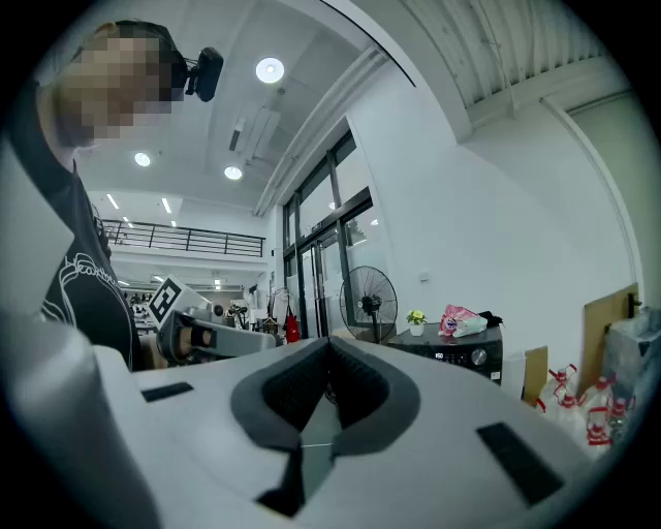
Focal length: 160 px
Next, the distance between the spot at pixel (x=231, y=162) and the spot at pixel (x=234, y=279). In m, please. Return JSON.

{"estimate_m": 3.98}

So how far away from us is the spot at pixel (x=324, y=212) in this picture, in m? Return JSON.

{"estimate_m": 3.34}

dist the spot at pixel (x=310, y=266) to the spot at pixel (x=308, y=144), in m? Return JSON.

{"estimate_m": 3.06}

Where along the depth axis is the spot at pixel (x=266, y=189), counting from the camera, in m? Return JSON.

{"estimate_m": 4.37}

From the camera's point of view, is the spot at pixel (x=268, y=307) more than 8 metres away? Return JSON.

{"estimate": false}

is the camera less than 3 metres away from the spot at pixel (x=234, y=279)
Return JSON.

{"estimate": false}

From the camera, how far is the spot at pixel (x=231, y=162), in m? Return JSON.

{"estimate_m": 3.56}

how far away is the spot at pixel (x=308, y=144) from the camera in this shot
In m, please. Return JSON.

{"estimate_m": 3.34}

